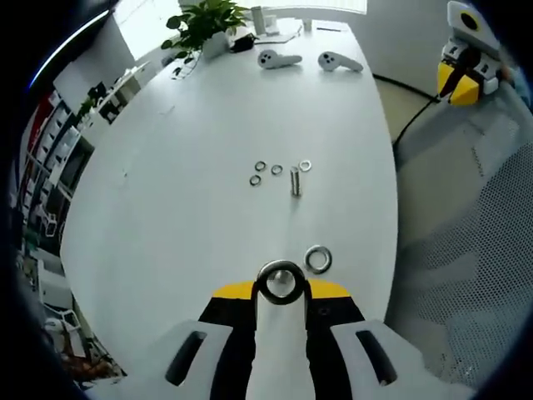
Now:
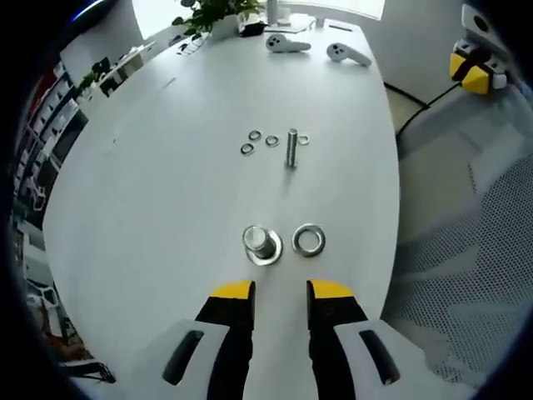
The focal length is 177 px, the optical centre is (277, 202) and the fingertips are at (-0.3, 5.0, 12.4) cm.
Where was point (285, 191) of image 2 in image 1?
[292, 217]
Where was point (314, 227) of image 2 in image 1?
[322, 248]
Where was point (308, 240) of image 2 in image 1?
[317, 259]
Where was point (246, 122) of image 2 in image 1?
[249, 148]
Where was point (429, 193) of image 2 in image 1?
[426, 201]
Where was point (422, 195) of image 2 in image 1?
[420, 203]
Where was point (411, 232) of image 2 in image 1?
[411, 238]
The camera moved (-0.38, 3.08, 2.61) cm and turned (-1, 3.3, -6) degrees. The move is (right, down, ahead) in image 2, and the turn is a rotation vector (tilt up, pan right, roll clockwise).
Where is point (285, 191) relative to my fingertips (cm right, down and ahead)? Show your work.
Same point in image 1: (292, 217)
Lens distortion: small
With the camera's turn undone = (292, 217) rotated by (1, -3.3, 6) degrees = (280, 215)
Disparity in y = 215 − 191 = 24 px
Pixels from centre = 215 − 202 = 13 px
Depth = (focal length × move down − pixels from centre × move ahead) ÷ disparity = (177 × 3.08 − 13 × 2.61) ÷ 24 = (545.16 − 33.93) ÷ 24 = 511.23 ÷ 24 = 21.3 cm
Right of the camera = (x − centre x) × depth ÷ focal length = (285 − 277) × 21.3 ÷ 177 = 1.0 cm
Down from the camera = (y − centre y) × depth ÷ focal length = (191 − 202) × 21.3 ÷ 177 = -1.3 cm
From the fingertips = (right, down, depth) − fingertips = (1.0, -1.3, 21.3) − (-0.3, 5.0, 12.4) = (1.3, -6.3, 8.9) cm
Would closing now pinch that exact spot? no
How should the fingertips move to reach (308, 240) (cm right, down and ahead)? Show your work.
Same point in image 1: (317, 259)
Lens distortion: too large to triangulate
Depth ≈ 18.4 cm
Right of the camera = (x − centre x) × depth ÷ focal length = (308 − 277) × 18.4 ÷ 177 = 3.2 cm
Down from the camera = (y − centre y) × depth ÷ focal length = (240 − 202) × 18.4 ÷ 177 = 4.0 cm
From the fingertips = (right, down, depth) − fingertips = (3.2, 4.0, 18.4) − (-0.3, 5.0, 12.4) = (3.5, -1.0, 6.0) cm
Would closing now pinch that exact spot? no
